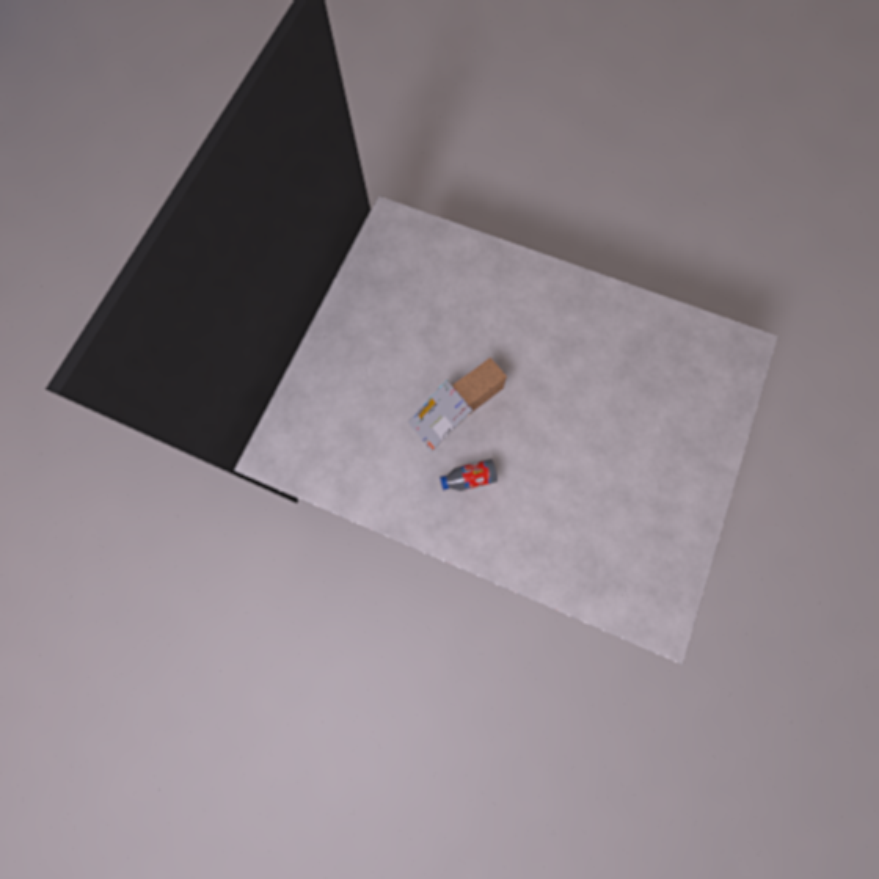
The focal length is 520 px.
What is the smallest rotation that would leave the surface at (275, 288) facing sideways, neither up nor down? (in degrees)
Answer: 0°.
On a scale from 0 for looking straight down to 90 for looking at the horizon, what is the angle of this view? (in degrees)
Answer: 15°.
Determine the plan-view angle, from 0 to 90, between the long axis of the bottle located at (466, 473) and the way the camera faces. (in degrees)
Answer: 81°.
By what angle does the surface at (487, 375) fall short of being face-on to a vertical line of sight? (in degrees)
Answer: 0°.
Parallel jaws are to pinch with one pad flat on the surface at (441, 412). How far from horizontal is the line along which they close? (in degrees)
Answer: 54°.
